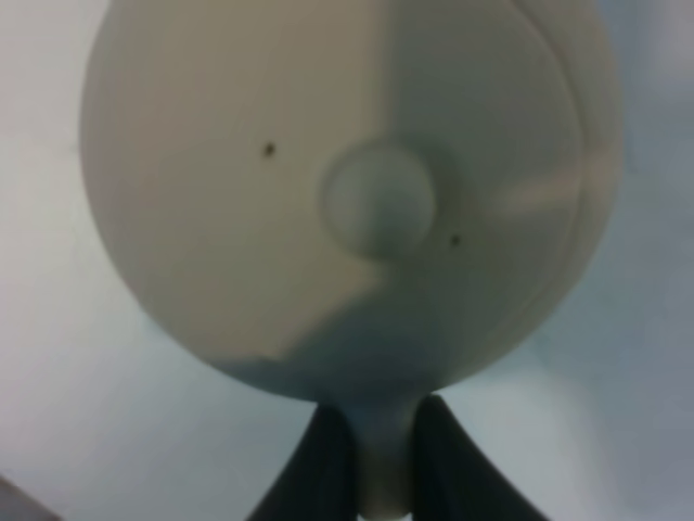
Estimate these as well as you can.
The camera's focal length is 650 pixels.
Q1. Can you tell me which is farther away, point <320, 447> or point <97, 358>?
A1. point <97, 358>

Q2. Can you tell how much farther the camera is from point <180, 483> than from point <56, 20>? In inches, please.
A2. about 1.4 in

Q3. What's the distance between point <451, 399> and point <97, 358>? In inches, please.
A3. about 3.9 in

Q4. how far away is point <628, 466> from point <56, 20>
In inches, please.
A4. about 7.7 in

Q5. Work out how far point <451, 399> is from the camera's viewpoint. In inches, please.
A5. about 7.3 in

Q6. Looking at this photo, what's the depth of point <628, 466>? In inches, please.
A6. about 7.7 in

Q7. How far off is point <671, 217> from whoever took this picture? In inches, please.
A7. about 7.0 in

